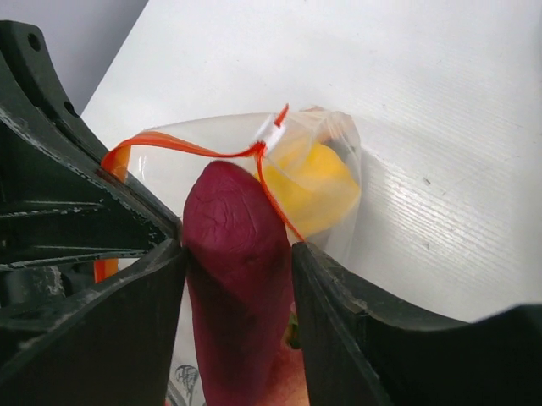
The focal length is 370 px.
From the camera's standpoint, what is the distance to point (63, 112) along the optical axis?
159 millimetres

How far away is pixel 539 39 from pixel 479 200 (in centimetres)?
15.4

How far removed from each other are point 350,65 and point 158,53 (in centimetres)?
29.5

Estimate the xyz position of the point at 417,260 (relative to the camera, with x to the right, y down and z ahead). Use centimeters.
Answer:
(13.5, 5.3, 35.0)

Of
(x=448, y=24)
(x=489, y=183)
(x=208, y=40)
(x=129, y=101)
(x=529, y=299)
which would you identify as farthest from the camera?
(x=129, y=101)

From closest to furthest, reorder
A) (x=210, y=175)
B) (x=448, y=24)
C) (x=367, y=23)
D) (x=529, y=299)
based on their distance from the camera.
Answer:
(x=210, y=175) < (x=529, y=299) < (x=448, y=24) < (x=367, y=23)

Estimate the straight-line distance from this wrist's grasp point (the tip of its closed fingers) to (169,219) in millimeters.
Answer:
39

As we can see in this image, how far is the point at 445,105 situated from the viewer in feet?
1.195

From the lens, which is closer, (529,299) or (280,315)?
(280,315)

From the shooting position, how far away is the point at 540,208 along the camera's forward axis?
320mm

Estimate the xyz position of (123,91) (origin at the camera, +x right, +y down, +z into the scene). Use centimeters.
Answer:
(-23.2, -17.4, 55.3)

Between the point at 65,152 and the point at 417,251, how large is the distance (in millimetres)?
310

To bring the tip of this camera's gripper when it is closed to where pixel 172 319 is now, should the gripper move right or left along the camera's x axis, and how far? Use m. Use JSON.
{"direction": "left", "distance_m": 0.019}

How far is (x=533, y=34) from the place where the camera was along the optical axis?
0.345m

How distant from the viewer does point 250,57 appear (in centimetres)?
46.8

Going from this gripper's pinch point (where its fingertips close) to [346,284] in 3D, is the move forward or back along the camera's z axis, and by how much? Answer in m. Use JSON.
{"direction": "back", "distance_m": 0.052}

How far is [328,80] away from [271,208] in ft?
1.031

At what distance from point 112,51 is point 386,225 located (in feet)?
1.758

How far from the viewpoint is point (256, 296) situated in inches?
5.64

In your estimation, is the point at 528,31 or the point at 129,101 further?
the point at 129,101

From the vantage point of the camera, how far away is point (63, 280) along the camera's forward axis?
402 millimetres

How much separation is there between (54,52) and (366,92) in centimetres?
48.5

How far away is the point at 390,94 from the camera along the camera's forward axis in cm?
38.8

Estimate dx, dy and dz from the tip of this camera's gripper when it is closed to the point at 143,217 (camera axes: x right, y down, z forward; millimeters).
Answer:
(-41, -11, 5)

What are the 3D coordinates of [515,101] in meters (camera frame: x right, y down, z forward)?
(0.218, -0.092, 0.341)

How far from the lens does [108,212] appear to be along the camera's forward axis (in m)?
0.153

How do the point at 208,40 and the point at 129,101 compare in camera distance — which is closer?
the point at 208,40
